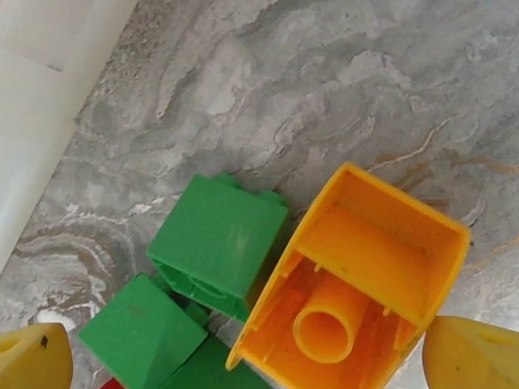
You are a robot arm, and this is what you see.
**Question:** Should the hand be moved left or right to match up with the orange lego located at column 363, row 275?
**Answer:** The orange lego located at column 363, row 275 is positioned to the gripper's right.

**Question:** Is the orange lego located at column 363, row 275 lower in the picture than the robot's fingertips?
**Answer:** No.

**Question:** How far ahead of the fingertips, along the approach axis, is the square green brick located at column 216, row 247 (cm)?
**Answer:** The approach depth from the fingertips to the square green brick located at column 216, row 247 is about 3.3 cm.

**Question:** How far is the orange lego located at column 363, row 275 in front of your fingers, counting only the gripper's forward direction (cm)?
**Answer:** Along the tool axis, the orange lego located at column 363, row 275 sits beyond the tool tip by 0.5 cm.

